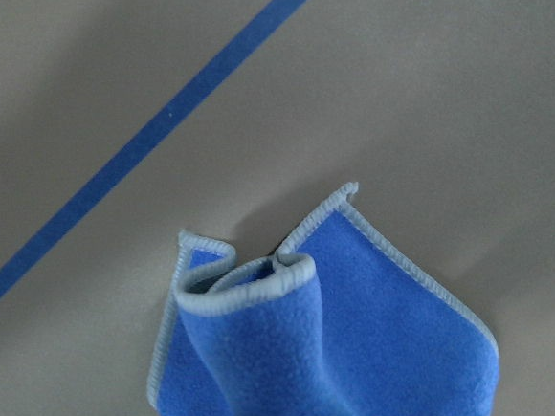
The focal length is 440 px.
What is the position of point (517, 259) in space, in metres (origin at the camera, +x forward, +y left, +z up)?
(0.199, -0.108, -0.023)

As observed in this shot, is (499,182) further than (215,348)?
Yes

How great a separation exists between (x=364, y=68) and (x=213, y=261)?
107mm

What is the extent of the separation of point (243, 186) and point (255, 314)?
0.06m

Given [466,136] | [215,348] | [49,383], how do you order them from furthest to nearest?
[49,383] → [466,136] → [215,348]

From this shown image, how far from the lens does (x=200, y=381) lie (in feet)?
0.67

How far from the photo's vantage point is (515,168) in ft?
0.63

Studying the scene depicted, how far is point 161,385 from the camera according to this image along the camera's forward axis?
211 millimetres

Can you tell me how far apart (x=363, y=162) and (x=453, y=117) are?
0.04 metres

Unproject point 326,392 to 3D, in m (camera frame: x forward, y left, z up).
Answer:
(0.178, -0.020, -0.074)

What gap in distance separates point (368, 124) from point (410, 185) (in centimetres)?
3.3

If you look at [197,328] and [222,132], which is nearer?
[197,328]

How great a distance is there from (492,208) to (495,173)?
1.5 centimetres

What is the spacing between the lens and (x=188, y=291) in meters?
0.19

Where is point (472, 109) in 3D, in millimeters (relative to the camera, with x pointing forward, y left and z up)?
(189, -83, 42)

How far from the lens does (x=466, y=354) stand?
19.8 centimetres

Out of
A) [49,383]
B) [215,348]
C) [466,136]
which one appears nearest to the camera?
[215,348]

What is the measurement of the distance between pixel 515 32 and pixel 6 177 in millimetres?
235

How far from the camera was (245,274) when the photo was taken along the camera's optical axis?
0.20 meters

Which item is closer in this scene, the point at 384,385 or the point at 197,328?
the point at 197,328

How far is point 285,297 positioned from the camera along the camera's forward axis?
0.17 m

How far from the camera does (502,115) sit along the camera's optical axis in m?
0.19

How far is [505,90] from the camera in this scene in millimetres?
187
